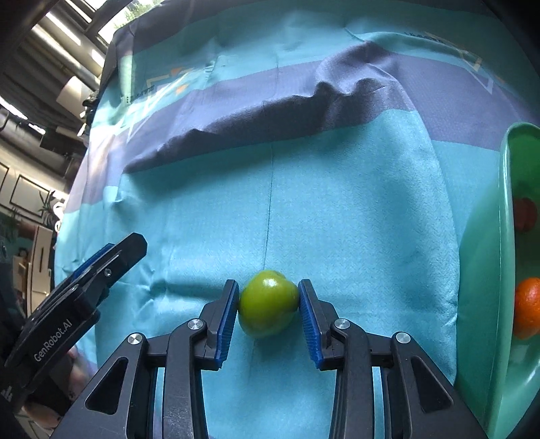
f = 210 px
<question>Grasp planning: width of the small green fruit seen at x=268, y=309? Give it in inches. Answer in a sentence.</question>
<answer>The true width of the small green fruit seen at x=268, y=309 is 1.3 inches.</answer>
